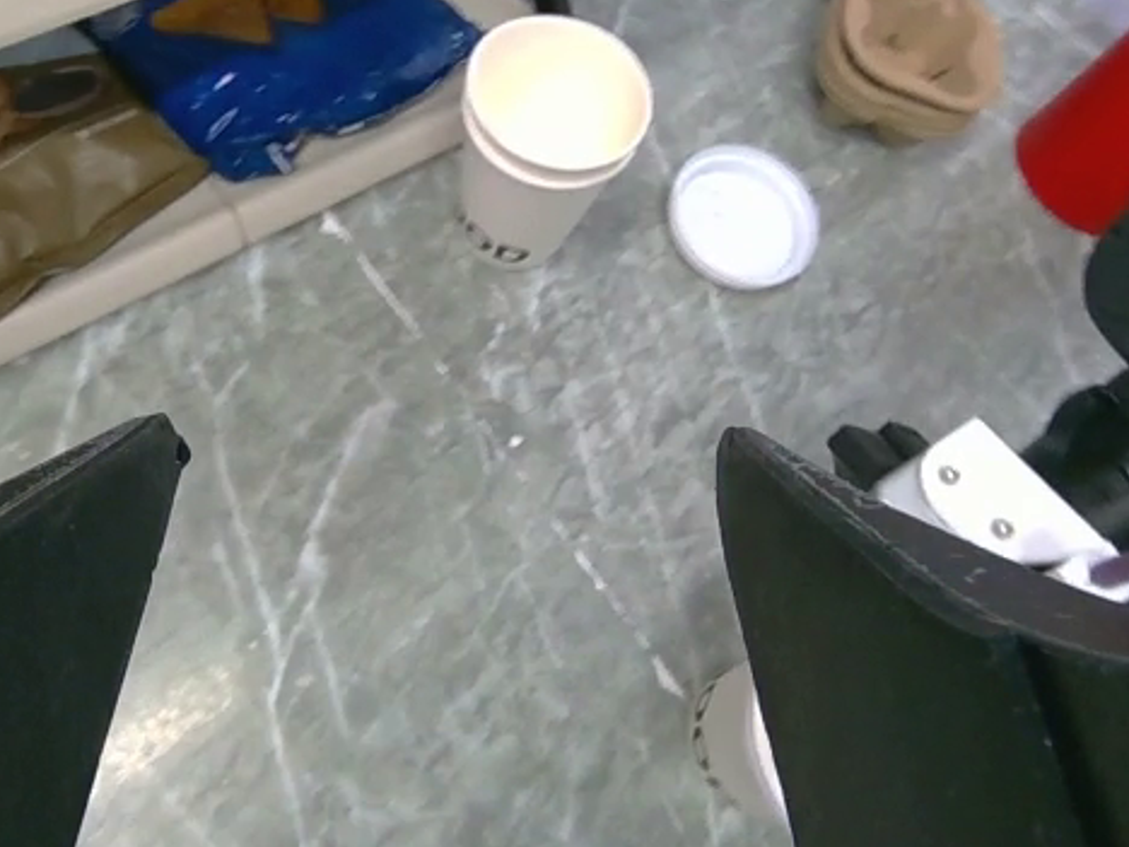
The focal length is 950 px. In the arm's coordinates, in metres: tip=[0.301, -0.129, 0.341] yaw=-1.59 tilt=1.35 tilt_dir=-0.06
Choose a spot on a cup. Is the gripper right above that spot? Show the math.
Cup: at (560, 95)
Going straight down, the gripper lands at: (363, 681)
Error right in the picture ≈ 0.074 m
Error up in the picture ≈ 0.258 m
Picture right, in the arm's axes = (cos(yaw), sin(yaw)) = (cos(-1.59), sin(-1.59)) = (-0.019, -1.000)
Picture up, in the arm's axes = (-sin(yaw), cos(yaw)) = (1.000, -0.019)
Move = error right × picture right + error up × picture up = 0.074 × (-0.019, -1.000) + 0.258 × (1.000, -0.019) = (0.257, -0.079) m
New position = tip + move = (0.301, -0.129) + (0.257, -0.079) = (0.558, -0.208) m
Length of the move = √(0.257² + (-0.079)²) = 0.269 m
Lined up (within 0.02 m)? 0.269 ≥ 0.02, so no
